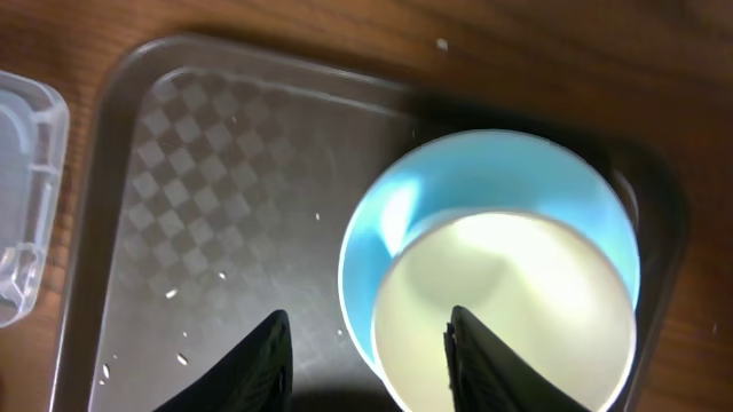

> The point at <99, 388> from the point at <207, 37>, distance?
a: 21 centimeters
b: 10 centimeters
a
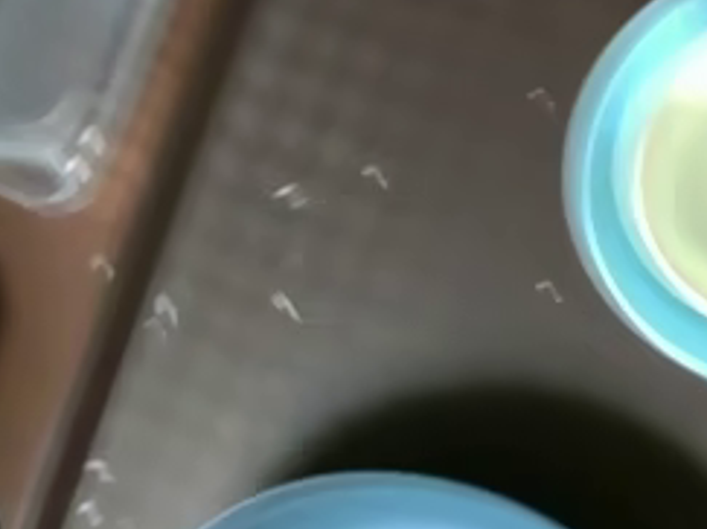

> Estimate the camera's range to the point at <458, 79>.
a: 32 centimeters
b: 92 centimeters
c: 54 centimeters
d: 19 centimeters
a
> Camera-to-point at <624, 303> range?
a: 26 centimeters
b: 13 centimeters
a
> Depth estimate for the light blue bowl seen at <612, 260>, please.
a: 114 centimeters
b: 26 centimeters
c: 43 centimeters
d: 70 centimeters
b
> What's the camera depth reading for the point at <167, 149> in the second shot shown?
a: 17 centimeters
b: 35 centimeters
b
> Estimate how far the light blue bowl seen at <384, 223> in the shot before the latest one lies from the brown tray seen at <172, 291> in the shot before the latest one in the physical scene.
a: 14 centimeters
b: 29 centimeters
a
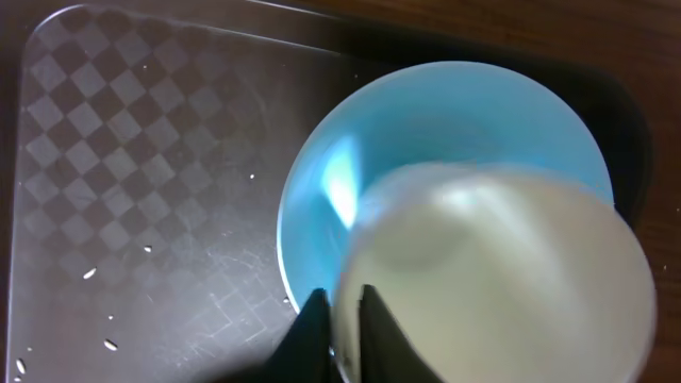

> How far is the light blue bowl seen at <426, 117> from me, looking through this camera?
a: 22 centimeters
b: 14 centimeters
b
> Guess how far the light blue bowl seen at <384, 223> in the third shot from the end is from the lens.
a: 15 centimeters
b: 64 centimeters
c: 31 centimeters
a
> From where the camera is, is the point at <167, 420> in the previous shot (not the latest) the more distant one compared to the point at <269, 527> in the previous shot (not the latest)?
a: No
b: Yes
b
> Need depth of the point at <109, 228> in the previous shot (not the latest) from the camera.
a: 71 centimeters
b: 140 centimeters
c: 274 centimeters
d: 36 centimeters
d
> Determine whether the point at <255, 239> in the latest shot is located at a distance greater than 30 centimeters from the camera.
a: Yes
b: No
b
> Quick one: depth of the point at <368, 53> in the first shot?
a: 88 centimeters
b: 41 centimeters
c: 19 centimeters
c
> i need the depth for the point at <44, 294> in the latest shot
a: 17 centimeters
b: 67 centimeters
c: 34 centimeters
a
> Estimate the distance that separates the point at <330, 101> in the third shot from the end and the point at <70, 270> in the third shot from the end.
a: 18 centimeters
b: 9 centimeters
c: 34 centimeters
a
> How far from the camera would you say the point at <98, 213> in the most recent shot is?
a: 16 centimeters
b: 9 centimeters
a
